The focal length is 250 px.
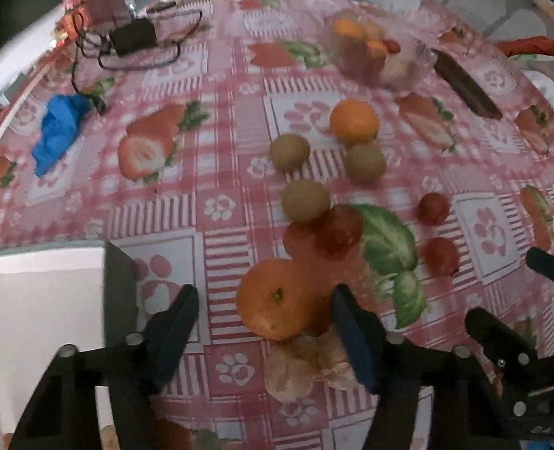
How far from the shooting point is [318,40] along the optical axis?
0.844ft

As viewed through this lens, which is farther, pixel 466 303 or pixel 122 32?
pixel 122 32

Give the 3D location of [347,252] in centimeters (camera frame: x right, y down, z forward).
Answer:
(4.1, 1.6, 14.1)

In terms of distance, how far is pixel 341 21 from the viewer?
0.613 feet

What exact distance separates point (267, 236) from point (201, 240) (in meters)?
0.039

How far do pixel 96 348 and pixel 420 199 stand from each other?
226mm

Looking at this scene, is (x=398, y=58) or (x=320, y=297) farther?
(x=398, y=58)

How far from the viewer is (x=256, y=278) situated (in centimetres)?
10.5

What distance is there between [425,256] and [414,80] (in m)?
0.191

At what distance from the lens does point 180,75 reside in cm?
21.6

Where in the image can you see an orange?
[273,298]

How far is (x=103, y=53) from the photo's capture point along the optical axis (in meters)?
0.225

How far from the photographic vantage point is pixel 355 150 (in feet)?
0.485

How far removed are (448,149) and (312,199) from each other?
157mm

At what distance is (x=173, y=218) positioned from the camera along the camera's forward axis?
14.8cm

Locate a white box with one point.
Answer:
(38, 314)

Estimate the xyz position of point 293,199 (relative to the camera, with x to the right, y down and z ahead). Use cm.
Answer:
(0.9, -1.4, 13.4)

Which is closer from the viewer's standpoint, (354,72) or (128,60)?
(354,72)

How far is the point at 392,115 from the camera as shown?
195 millimetres
